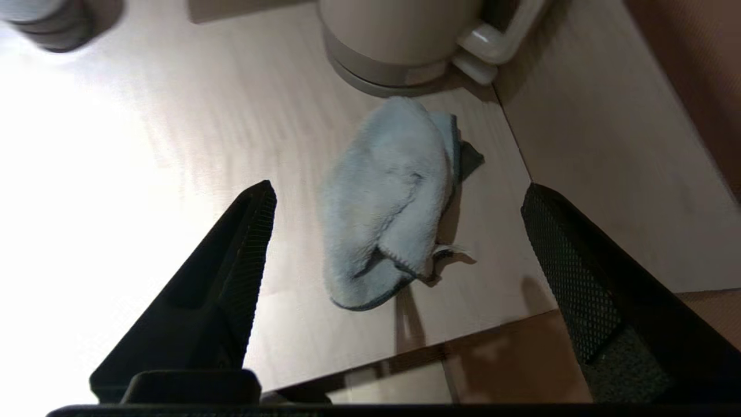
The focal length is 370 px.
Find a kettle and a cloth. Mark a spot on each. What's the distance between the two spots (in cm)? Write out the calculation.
Kettle: pixel (405, 35), depth ≈ 28.0 cm
Cloth: pixel (388, 203), depth ≈ 26.9 cm
Gap in the image plane ≈ 12.8 cm
Depth gap = 28.0 − 26.9 = 1.1 cm
Straight-line distance = √(gap in the image plane² + depth gap²) = √(12.8² + 1.1²) = 12.8 cm
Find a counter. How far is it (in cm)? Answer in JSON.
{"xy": [145, 145], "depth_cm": 33.9}
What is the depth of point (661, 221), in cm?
21.2
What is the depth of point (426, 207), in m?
0.253
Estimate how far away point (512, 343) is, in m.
0.300
